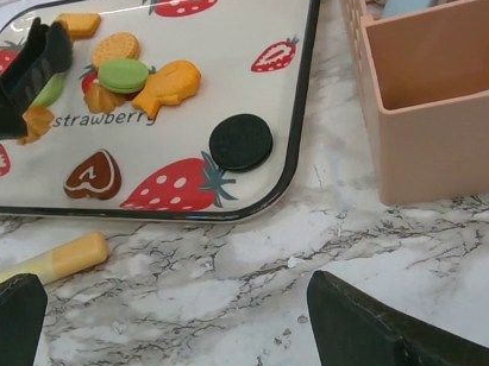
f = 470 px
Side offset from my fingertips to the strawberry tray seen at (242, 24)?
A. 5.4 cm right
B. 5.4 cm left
A
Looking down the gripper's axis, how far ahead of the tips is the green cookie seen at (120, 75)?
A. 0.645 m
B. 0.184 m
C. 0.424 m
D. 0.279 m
D
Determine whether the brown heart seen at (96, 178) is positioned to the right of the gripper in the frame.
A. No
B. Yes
A
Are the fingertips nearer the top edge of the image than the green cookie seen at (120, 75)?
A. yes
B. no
B
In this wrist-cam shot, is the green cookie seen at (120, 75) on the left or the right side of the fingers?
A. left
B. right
A
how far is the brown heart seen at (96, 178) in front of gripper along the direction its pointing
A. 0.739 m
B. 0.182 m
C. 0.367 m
B
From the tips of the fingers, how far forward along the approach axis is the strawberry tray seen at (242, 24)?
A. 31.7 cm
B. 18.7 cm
A
